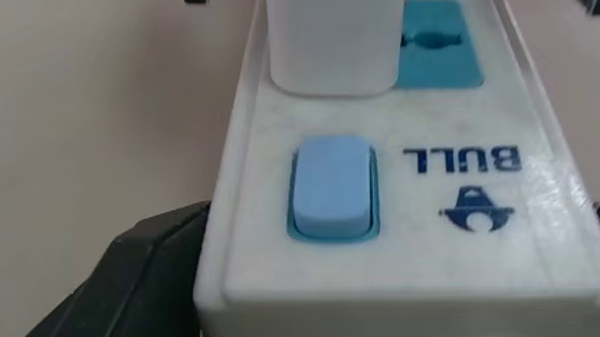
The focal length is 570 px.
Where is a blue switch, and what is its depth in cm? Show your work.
Pixel: (331, 187)
Edges: (289, 188), (376, 188)
Apparent span = 376 - 289 = 87 px
Actual span: about 1.3 cm
Depth = focal length * actual span / apparent span = 570 * 1.3 / 87 = 8.5 cm
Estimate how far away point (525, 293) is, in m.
0.076
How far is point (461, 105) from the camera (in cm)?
10.6
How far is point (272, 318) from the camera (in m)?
0.079
